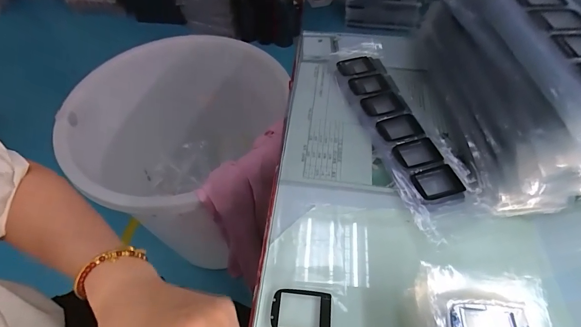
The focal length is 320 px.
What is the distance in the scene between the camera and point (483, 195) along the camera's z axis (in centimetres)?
33.4

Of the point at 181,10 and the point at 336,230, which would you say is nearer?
the point at 336,230

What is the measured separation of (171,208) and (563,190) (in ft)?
1.78

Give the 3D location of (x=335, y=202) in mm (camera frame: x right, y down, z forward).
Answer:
(48, 42, 342)

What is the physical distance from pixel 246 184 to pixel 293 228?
25.0 centimetres

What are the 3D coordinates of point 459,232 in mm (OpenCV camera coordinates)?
(170, 69, 319)

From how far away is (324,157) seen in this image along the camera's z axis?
375mm

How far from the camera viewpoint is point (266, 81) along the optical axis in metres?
0.87

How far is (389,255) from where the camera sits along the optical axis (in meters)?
0.31

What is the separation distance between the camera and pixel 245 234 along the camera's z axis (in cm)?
59.3

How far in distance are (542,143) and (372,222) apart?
0.17 metres

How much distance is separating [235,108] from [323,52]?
21.13 inches

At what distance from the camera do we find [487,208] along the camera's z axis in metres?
0.33

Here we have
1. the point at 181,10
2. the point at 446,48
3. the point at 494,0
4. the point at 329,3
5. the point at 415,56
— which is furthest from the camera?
the point at 329,3

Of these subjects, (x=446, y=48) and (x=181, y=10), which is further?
(x=181, y=10)

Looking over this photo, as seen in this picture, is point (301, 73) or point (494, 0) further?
point (301, 73)

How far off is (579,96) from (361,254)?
0.23m

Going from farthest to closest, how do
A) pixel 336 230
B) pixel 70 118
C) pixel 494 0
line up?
pixel 70 118, pixel 494 0, pixel 336 230

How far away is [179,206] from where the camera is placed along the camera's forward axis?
56.5 centimetres

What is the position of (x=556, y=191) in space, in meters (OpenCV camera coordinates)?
(0.256, 0.027, 0.306)

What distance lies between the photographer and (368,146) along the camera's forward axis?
0.39 meters

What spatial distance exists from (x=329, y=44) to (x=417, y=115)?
0.21 metres

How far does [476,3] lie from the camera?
0.37m
